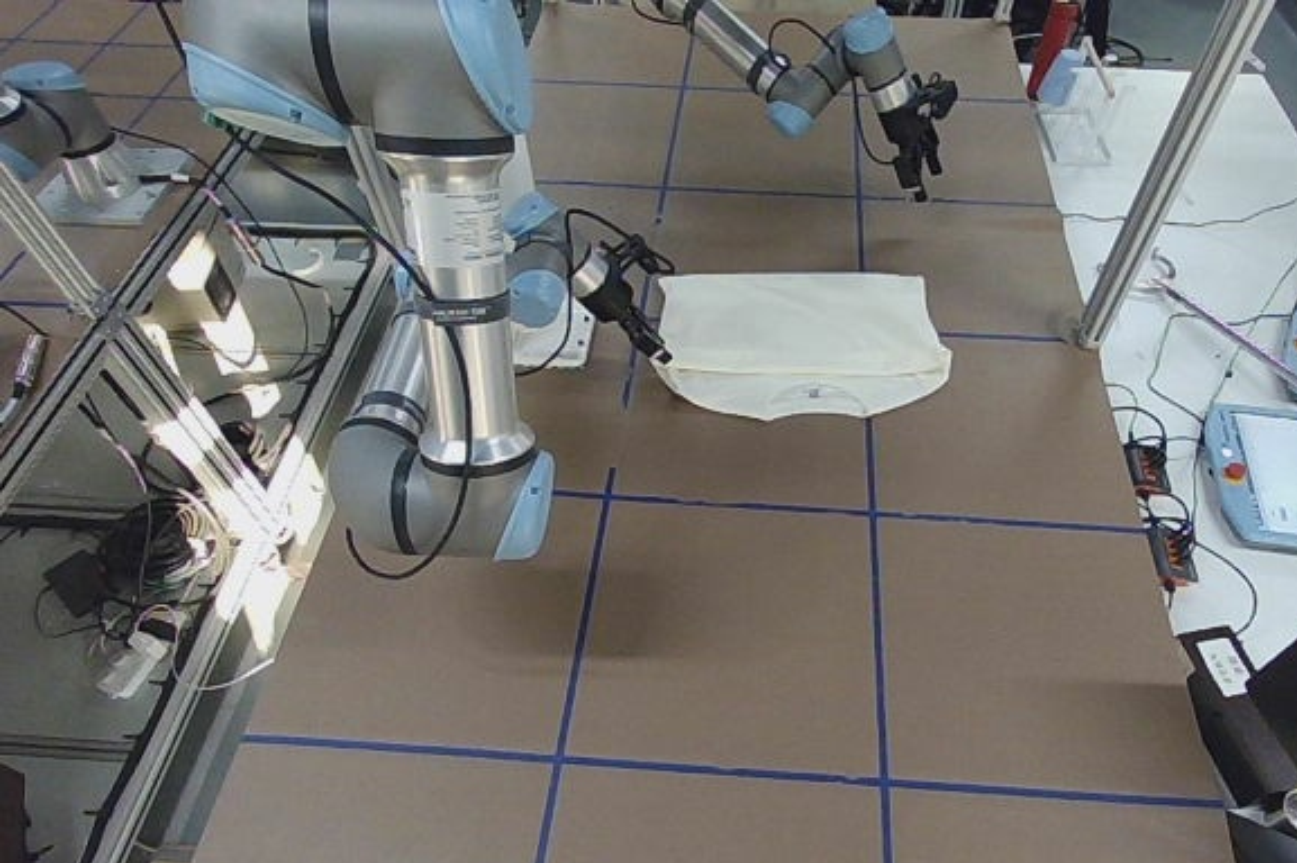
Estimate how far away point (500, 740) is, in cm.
103.3
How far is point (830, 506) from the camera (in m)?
1.24
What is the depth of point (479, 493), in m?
0.82
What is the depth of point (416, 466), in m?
0.84
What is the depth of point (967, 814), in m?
0.98
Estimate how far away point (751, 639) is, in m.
1.11
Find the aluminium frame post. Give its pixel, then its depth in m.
(1237, 39), 1.013 m
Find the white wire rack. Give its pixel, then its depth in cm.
(1075, 129), 200.9 cm
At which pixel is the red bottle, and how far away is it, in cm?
(1055, 34), 197.8 cm
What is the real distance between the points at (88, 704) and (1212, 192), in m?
2.75
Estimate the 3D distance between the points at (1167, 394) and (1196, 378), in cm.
7.8
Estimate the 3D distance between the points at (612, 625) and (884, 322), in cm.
73.1
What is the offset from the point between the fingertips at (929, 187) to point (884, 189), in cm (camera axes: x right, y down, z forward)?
-5.5, -5.6, 14.7
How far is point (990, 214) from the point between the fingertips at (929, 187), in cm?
17.3
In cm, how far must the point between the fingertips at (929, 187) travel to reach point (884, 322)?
32.1
